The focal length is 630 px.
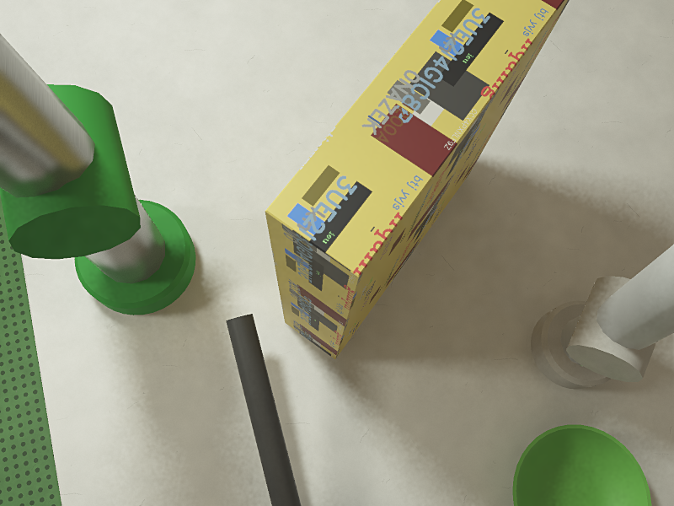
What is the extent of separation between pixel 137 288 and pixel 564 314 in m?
0.372

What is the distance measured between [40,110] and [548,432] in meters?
0.443

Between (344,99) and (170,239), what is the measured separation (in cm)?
23.1

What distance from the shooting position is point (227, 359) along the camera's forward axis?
56.0 cm

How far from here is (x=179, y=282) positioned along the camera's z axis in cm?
54.9

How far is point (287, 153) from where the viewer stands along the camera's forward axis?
624 millimetres

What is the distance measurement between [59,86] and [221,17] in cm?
32.8

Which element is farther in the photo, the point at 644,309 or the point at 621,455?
the point at 621,455

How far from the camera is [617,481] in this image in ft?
1.741

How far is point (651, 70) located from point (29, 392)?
47.71 inches

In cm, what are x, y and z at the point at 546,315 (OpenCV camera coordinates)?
(18.7, 5.6, 56.1)

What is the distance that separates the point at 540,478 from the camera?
537 millimetres

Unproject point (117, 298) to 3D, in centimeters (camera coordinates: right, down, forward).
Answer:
(-18.8, 3.9, 53.7)

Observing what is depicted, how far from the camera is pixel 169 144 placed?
0.621m

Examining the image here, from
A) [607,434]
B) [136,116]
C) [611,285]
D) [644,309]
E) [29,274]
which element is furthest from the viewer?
[136,116]

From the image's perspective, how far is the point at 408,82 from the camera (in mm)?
334

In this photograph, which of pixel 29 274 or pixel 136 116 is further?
pixel 136 116

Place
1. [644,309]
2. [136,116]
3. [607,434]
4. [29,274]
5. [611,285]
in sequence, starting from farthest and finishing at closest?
[136,116] > [29,274] > [607,434] > [611,285] > [644,309]

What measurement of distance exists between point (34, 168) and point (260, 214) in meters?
0.286

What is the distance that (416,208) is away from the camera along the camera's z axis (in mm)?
346

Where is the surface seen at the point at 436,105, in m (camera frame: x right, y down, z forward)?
(0.053, -0.077, 0.330)

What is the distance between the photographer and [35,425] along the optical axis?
4.053ft

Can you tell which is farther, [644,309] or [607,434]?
[607,434]
